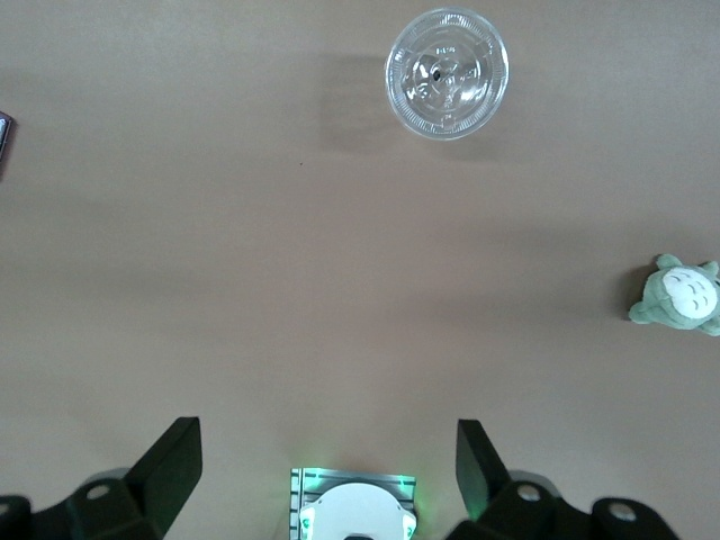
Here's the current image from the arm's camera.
| spatial distance the surface at x=45, y=100 to the surface at x=662, y=361 (meters) | 0.85 |
| the surface at x=383, y=210 depth value (meters) | 0.53 |
| farthest of the surface at x=473, y=74 and the surface at x=45, y=100 | surface at x=45, y=100 |
| the surface at x=547, y=164 range from camera (meters) | 0.51 |
